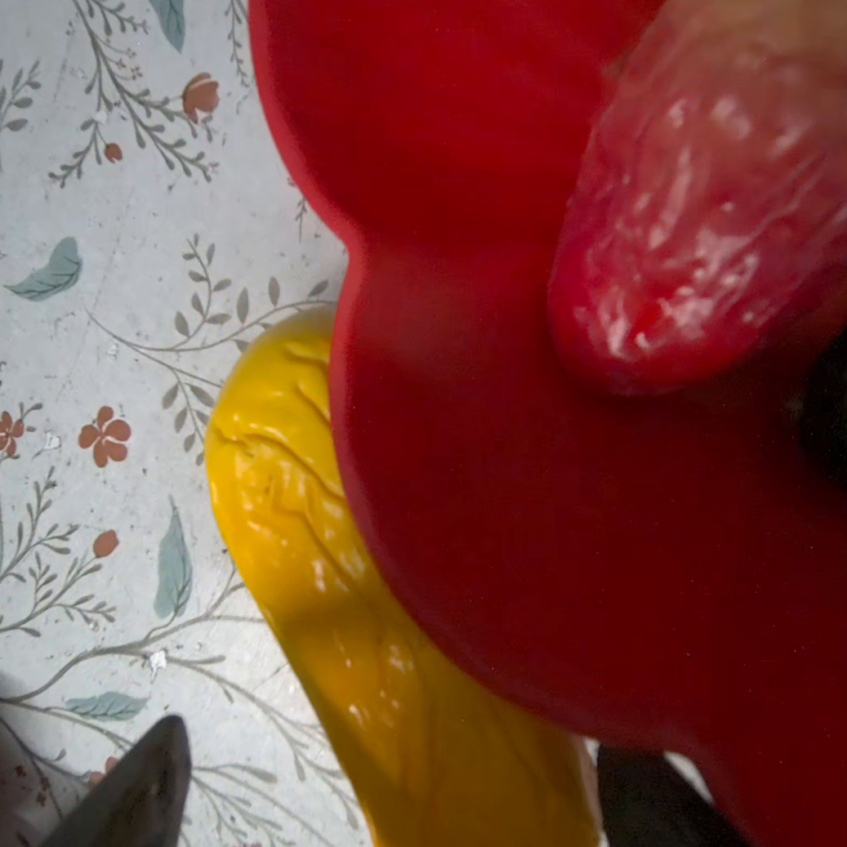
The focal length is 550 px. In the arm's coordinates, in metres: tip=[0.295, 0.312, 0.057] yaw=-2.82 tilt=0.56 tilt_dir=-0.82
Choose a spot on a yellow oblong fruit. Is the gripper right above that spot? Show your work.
Yellow oblong fruit: at (469, 778)
Going straight down, the gripper lands at: (394, 741)
Error right in the image ≈ 0.013 m
Error up in the image ≈ -0.004 m
Image right, in the arm's axes = (cos(yaw), sin(yaw)) = (cos(-2.82), sin(-2.82)) = (-0.949, -0.316)
Image up, in the arm's axes = (-sin(yaw), cos(yaw)) = (0.316, -0.949)
Move = error right · image right + error up · image up = 0.013 · (-0.949, -0.316) + (-0.004) · (0.316, -0.949) = (-0.014, 0.000) m
Target = tip + move = (0.295, 0.312) + (-0.014, 0.000) = (0.281, 0.312) m
Distance to move = √((-0.014)² + 0.000²) = 0.014 m
Lined up (within 0.02 m)? 0.014 < 0.02, so yes
